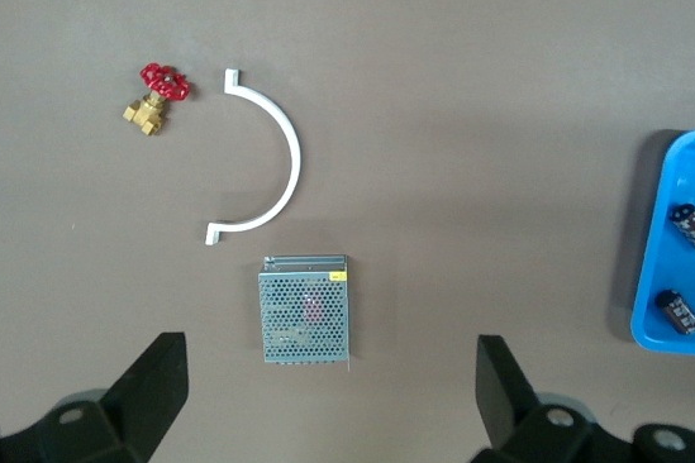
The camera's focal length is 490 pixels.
Q1. Pushing it toward the image centre, which direction does the white curved bracket at pixel [229, 82] go: right or left? Return JSON.
A1. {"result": "right"}

Q2. With x set to the white curved bracket at pixel [229, 82]'s center column, would img[:, :x] contain the electrolytic capacitor at pixel [685, 218]'s center? Return JSON.
A2. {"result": "no"}

Q3. Would the electrolytic capacitor at pixel [685, 218] survive a crop that discards the left half of the image? Return JSON.
A3. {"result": "yes"}

Q4. Reading the picture downward from its upper edge, which comes last, the electrolytic capacitor at pixel [685, 218] or the white curved bracket at pixel [229, 82]? Return JSON.
A4. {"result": "the electrolytic capacitor"}

